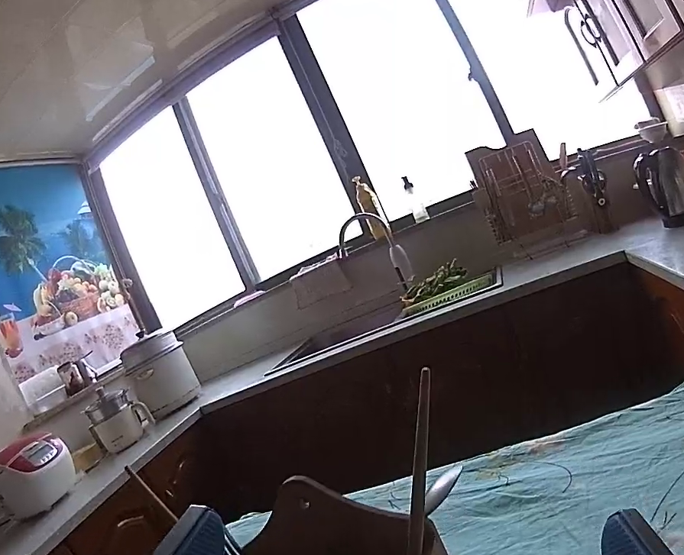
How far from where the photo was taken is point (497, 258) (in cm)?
167.4

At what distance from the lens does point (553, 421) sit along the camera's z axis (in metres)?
1.191

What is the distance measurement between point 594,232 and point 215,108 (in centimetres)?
180.1

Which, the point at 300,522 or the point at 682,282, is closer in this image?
the point at 300,522

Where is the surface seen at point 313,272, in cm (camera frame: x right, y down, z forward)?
(-11.5, -2.0, 193.2)

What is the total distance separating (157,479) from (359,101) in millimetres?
1666

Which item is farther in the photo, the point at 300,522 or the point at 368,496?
the point at 368,496

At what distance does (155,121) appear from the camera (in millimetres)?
2295

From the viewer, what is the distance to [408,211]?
189.3cm

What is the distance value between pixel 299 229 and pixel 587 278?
1.357m

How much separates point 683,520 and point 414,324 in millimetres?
1009

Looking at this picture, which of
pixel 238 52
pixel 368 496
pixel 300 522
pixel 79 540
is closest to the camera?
pixel 300 522

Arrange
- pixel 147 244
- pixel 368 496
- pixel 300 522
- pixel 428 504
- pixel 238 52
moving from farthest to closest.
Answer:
1. pixel 147 244
2. pixel 238 52
3. pixel 368 496
4. pixel 300 522
5. pixel 428 504

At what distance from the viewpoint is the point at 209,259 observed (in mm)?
2319

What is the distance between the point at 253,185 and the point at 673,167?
1.748 meters

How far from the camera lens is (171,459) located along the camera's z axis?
4.395 ft

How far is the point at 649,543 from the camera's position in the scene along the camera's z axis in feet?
0.229

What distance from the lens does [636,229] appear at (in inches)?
48.69

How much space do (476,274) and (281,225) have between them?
3.175ft

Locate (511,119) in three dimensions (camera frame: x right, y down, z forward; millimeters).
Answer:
(675, -690, 1813)

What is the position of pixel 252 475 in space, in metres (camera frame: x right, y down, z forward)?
(-0.330, 0.679, 1.529)

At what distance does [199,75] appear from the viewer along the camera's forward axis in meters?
2.160

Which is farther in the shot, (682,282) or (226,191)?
(226,191)
